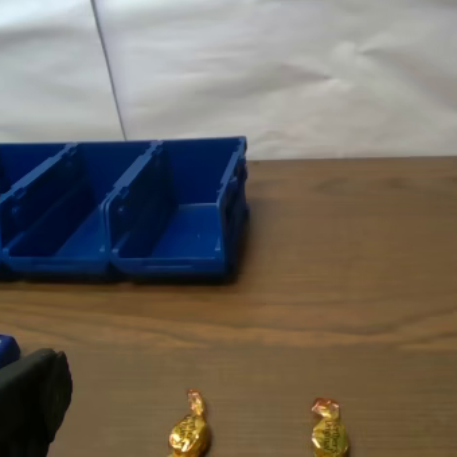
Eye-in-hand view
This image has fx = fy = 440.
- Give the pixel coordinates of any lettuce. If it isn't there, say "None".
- None
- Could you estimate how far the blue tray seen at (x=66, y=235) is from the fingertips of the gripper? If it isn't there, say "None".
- 42.3 centimeters
